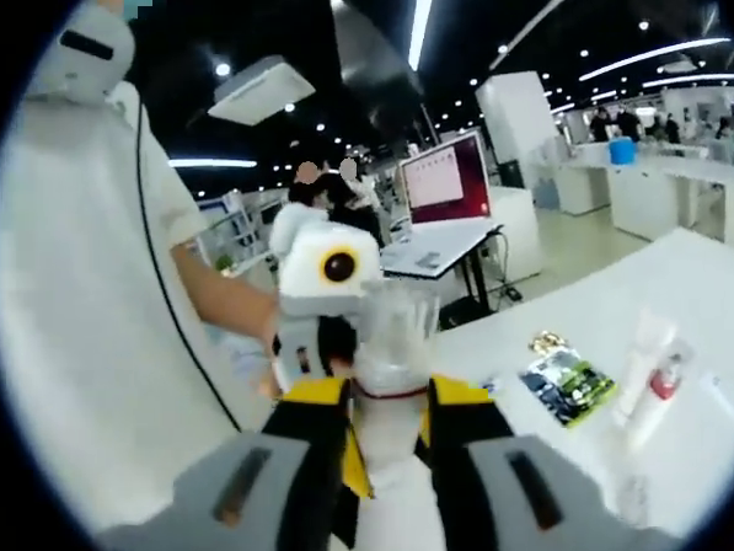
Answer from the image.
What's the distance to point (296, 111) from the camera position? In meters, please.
3.452 meters or so.
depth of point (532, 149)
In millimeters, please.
About 3459 millimeters from the camera.
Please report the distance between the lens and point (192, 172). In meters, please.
Its depth is about 3.847 meters.
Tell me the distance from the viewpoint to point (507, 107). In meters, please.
3.372 meters or so.
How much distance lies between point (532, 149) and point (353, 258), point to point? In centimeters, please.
491.5 centimeters
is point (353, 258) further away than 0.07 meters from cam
yes
